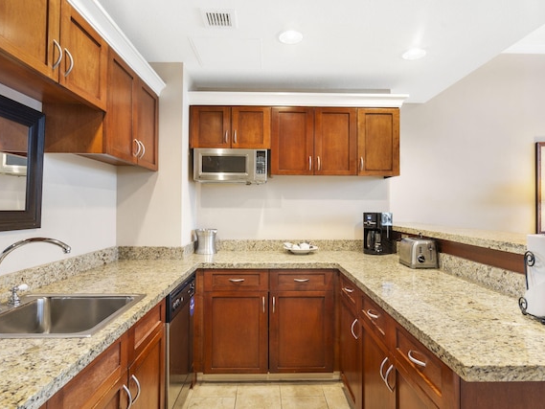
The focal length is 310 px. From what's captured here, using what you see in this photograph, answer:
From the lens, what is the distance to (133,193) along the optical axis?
8.20 feet

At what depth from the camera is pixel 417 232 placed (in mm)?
2298

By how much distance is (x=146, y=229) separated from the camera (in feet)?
8.17

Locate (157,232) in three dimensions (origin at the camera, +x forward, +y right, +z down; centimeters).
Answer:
(249, -93, 22)

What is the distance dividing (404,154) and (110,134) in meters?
2.89

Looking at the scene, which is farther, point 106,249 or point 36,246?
point 106,249

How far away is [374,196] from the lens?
3.02 meters

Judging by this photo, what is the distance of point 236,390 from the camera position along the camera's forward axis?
2288 mm

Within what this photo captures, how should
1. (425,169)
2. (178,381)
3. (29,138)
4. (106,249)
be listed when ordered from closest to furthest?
(29,138) → (178,381) → (106,249) → (425,169)

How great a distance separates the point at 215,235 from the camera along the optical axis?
2.77 metres

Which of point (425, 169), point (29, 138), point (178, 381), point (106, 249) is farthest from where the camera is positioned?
point (425, 169)

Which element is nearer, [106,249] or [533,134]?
[106,249]

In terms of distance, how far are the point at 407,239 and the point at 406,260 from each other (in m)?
0.15

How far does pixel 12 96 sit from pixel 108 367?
1298 mm

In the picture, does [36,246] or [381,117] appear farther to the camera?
[381,117]

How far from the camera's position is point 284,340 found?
92.1 inches

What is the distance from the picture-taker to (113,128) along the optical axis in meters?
1.79

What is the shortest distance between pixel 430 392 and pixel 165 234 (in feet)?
6.81

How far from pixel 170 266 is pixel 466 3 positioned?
8.09 feet

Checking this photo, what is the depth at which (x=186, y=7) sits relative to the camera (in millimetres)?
1787

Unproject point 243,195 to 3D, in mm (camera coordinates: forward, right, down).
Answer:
(3007, -280, -85)

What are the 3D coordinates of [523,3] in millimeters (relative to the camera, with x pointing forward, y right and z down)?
(1689, 1412, -1131)

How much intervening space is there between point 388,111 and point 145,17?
2029mm
